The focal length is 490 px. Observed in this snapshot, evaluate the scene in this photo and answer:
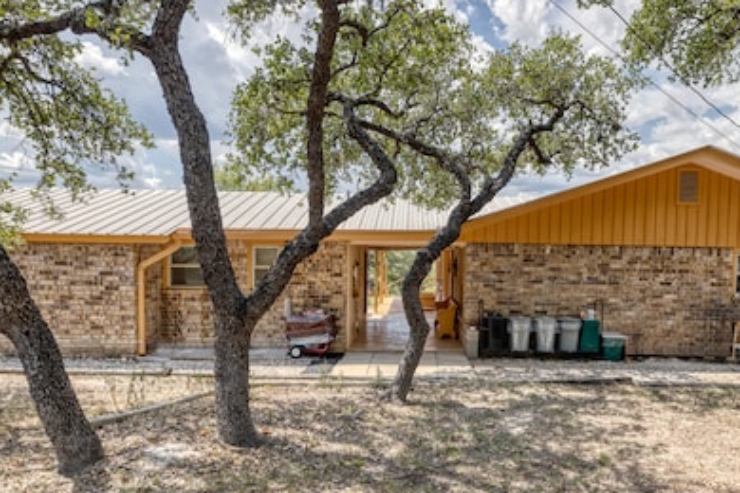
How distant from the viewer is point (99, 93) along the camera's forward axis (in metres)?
7.59

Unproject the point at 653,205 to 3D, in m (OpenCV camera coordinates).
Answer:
(6.28, -0.88, 10.15)

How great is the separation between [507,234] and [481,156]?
2.69 m

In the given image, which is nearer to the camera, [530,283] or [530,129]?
[530,129]

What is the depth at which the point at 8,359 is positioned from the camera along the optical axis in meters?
10.6

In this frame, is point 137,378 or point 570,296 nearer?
point 137,378

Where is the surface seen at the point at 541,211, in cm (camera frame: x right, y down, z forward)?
(382, -74, 1041)

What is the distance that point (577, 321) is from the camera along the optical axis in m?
9.92

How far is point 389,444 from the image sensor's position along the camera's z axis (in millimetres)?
5405

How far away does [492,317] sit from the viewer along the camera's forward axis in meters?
10.2

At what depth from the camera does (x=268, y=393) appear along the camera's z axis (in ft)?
25.1

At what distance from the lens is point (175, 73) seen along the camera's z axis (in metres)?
5.43

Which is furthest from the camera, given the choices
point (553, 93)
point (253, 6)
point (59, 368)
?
point (553, 93)

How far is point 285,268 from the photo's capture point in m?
5.60

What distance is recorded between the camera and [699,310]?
10035 millimetres

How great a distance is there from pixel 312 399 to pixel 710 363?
8508 mm

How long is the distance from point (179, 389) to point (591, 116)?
27.2 feet

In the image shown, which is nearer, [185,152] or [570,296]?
[185,152]

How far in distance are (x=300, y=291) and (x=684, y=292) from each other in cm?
855

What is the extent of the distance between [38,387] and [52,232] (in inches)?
252

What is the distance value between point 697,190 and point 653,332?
3.28 m

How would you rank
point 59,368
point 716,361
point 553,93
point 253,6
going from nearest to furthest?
point 59,368, point 253,6, point 553,93, point 716,361

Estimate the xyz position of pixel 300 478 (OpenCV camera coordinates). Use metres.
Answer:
(-0.63, 2.22, 4.58)
